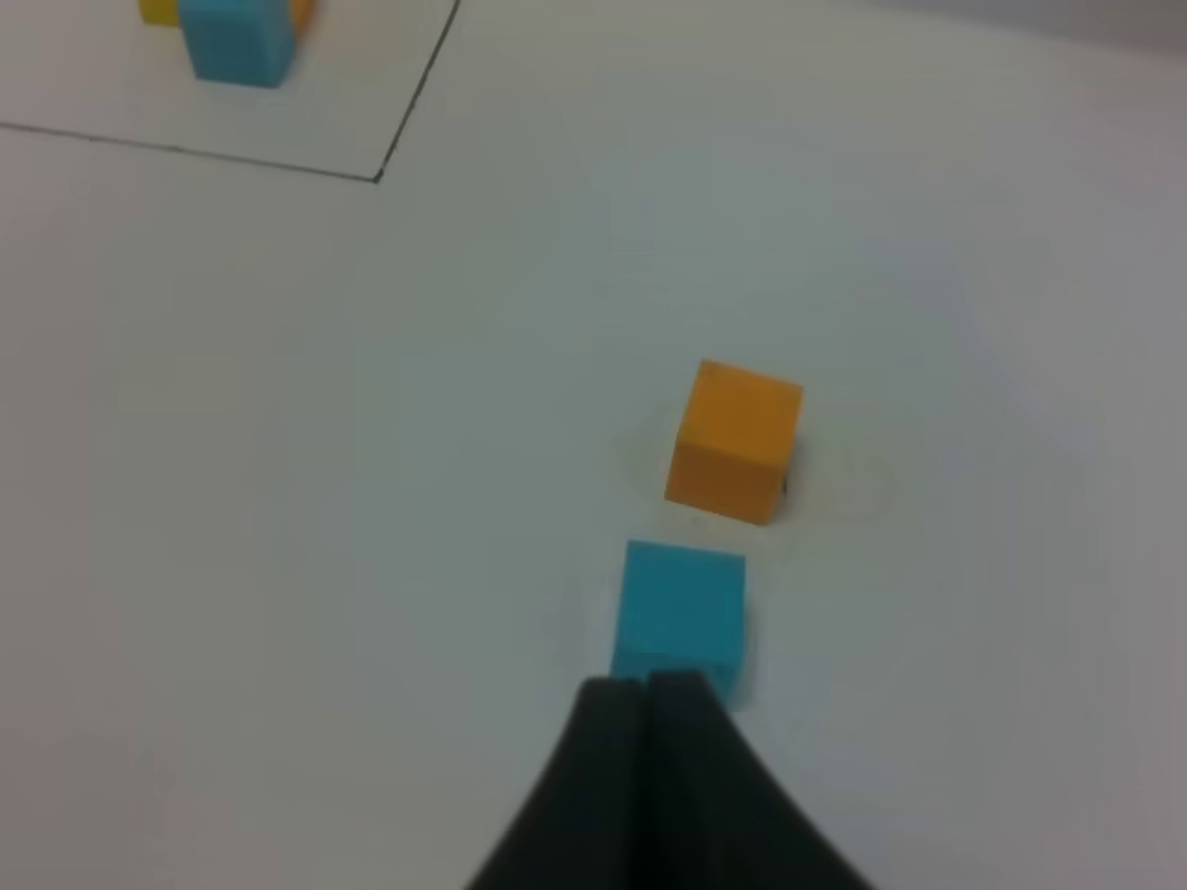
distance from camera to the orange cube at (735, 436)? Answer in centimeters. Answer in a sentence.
Seen from the camera, the orange cube at (735, 436) lies at a depth of 40.1 centimeters.
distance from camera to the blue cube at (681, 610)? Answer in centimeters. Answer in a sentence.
Seen from the camera, the blue cube at (681, 610) lies at a depth of 35.8 centimeters.
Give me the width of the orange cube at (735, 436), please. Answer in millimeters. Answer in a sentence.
The width of the orange cube at (735, 436) is 39 millimeters.
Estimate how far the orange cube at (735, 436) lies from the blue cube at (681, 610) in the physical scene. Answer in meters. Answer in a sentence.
The estimated distance from the orange cube at (735, 436) to the blue cube at (681, 610) is 0.074 meters.
